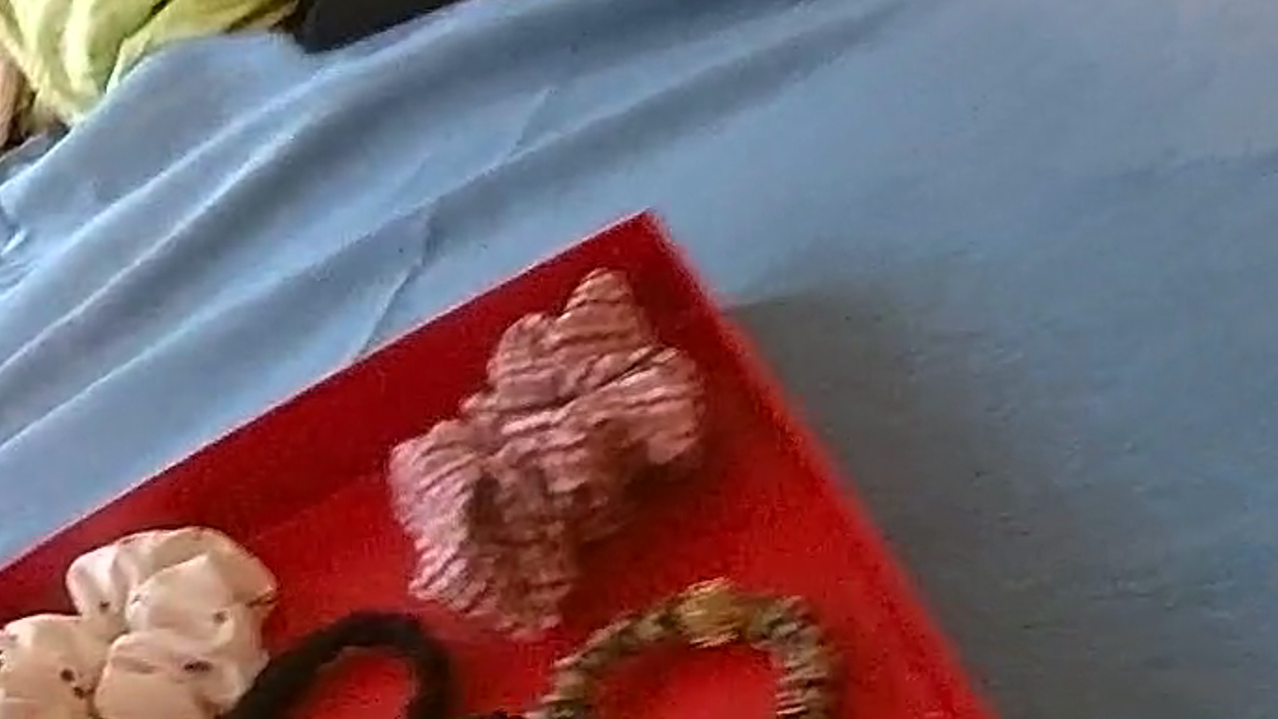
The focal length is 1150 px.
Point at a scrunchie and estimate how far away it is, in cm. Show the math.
Position in the image: (588, 403)
Opposite edges: (418, 596), (659, 342)
Span in the image = √((659 - 418)² + (596 - 342)²) = 350 px
Real span ≈ 8.0 cm
Depth = focal length × real span / span in the image = 1150 × 8.0 / 350 = 26.3 cm
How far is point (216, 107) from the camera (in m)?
0.572
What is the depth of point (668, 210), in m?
0.366
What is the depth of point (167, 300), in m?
0.470
